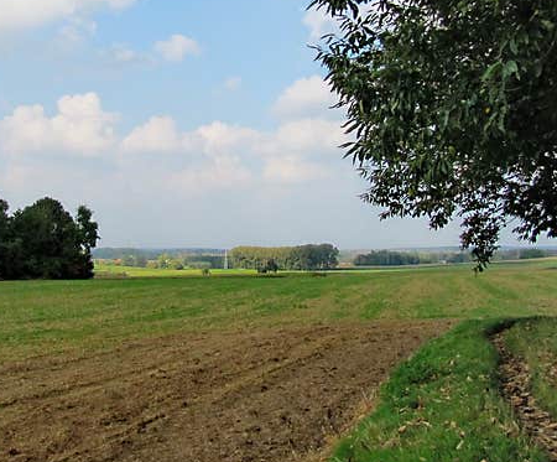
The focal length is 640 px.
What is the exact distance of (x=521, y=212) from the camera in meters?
16.2

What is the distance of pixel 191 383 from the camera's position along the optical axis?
518 inches

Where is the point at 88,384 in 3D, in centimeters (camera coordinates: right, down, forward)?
(-382, 305, 1293)

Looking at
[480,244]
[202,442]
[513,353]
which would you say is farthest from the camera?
[480,244]

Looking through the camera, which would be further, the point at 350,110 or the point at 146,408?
the point at 146,408

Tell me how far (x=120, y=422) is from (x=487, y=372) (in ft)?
19.8

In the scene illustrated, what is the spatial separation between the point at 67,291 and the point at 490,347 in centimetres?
4249

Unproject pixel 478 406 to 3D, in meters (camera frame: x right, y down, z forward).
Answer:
(2.45, 2.15, 8.40)

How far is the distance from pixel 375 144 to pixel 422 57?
97 centimetres

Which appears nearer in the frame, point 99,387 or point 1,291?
point 99,387

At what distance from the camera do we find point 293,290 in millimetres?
51918

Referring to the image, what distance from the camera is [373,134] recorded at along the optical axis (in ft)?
21.9

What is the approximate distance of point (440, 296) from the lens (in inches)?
1699

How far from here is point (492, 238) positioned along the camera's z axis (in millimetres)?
17914

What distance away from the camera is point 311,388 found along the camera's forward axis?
42.4 feet

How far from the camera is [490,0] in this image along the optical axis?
19.4 ft

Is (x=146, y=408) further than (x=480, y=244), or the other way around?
(x=480, y=244)

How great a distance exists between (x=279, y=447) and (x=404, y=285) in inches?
1922

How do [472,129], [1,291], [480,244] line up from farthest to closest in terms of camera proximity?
[1,291] → [480,244] → [472,129]

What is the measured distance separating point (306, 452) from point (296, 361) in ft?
25.3

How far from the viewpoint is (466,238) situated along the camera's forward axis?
18087 millimetres

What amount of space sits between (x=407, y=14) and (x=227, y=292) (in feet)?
138

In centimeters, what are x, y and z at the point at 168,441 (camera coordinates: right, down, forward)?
(-153, 288, 906)
